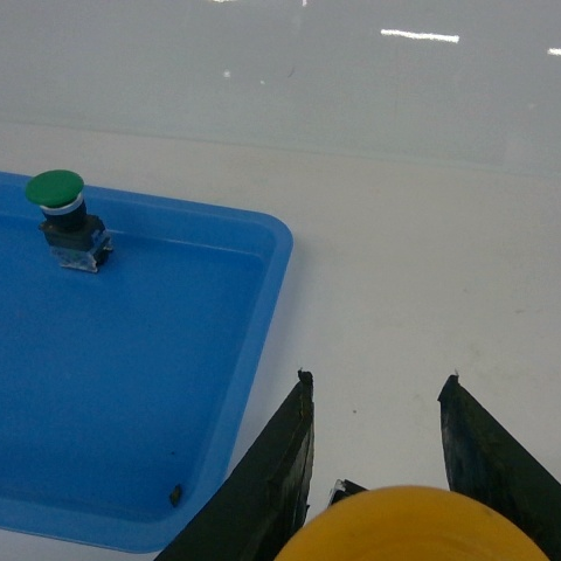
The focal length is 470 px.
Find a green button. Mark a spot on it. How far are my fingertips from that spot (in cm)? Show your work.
Where the fingertips would meet: at (374, 400), depth ≈ 10.1 cm
Green button: at (56, 187), depth ≈ 32.3 cm
Ahead = object depth − fingertip depth = 32.3 − 10.1 = 22.2 cm
Right of the fingertips ≈ -19.9 cm
Down from the fingertips ≈ -9.7 cm
Distance = √(ahead² + right² + down²) = √(22.2² + (-19.9)² + (-9.7)²) = 31.4 cm
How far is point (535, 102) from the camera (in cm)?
49.6
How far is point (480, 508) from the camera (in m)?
0.065
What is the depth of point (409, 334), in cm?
35.9
